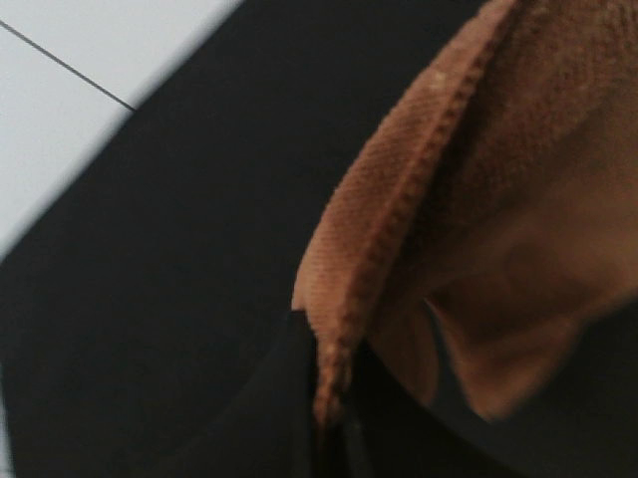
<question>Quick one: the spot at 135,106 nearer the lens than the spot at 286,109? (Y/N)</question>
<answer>N</answer>
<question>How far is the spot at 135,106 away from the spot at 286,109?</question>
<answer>0.313m</answer>
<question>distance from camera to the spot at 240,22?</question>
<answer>0.697m</answer>
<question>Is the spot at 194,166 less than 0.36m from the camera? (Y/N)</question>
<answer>N</answer>
